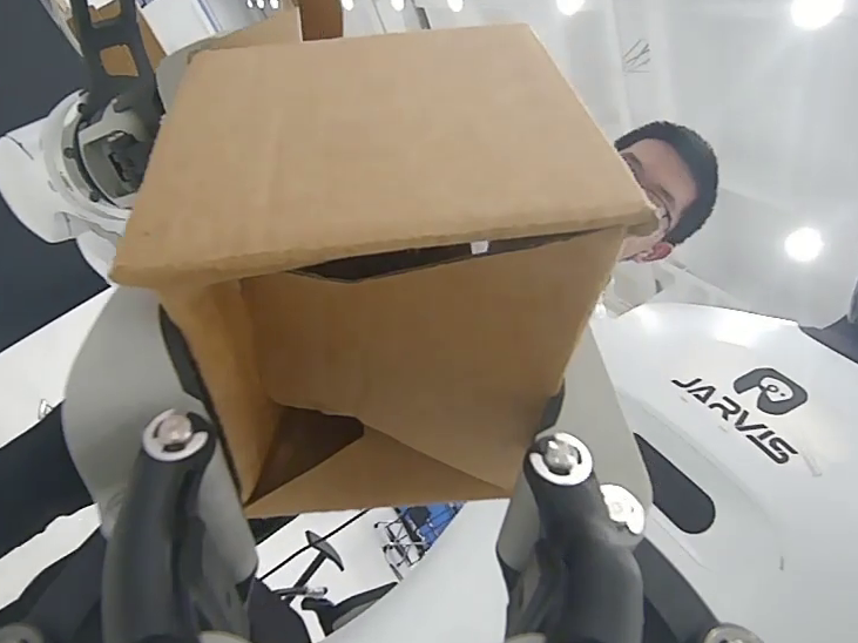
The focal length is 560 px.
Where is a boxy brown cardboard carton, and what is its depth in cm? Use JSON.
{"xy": [317, 197], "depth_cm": 8.4}
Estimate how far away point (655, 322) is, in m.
0.408
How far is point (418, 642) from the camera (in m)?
0.347
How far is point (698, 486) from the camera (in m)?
0.297
